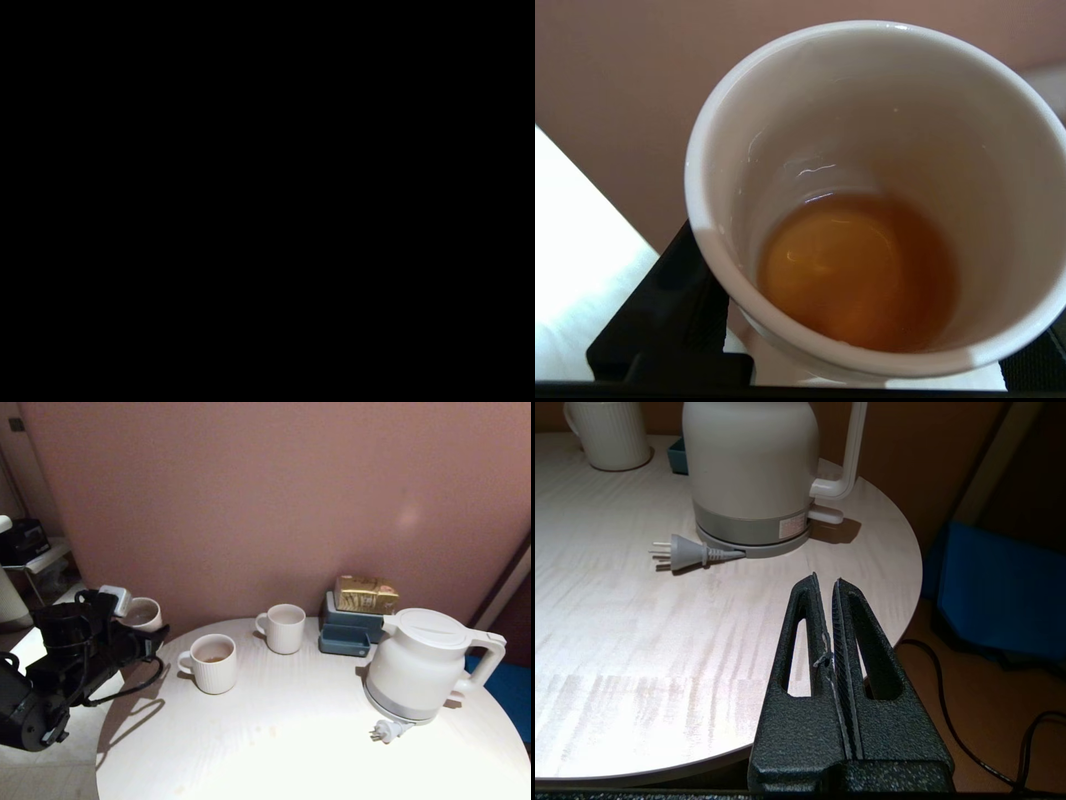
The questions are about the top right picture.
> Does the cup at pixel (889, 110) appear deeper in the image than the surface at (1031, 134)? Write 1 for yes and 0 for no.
1
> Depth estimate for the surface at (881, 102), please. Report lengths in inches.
About 4.8 in.
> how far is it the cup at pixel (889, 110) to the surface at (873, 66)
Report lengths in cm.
About 1.9 cm.
